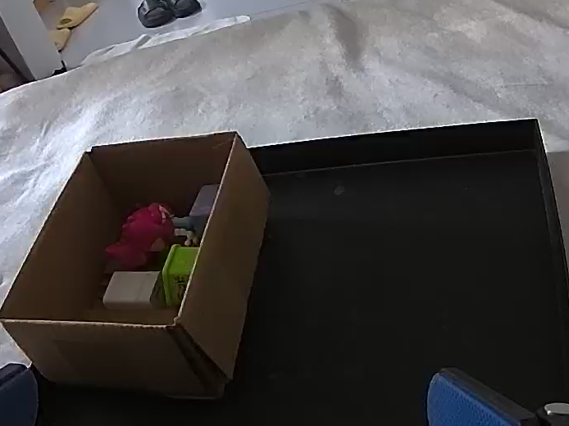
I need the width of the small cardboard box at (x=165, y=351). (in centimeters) 16.8 centimetres
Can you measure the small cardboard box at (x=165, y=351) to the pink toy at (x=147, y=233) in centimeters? 14.2 centimetres
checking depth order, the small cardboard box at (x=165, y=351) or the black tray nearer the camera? the small cardboard box
